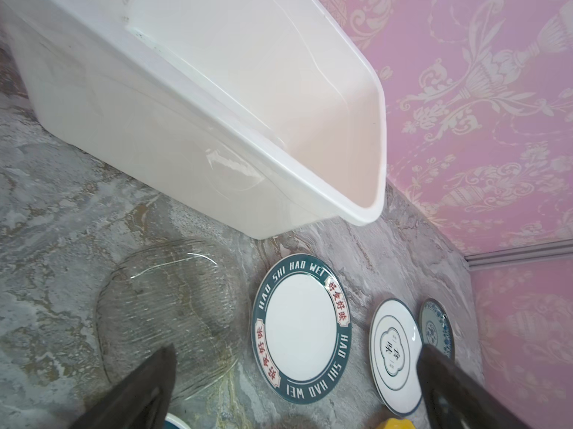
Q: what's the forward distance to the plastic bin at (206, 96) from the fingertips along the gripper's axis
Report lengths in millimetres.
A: roughly 104mm
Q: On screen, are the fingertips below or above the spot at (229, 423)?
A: above
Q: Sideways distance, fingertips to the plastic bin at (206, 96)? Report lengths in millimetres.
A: left: 52mm
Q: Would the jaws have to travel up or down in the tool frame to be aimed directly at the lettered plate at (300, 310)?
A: down
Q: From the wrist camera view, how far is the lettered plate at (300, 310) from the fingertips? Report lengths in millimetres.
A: roughly 280mm
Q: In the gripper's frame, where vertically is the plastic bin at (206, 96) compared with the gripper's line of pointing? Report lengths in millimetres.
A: up: 81mm
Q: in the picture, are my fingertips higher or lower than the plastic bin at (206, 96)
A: lower
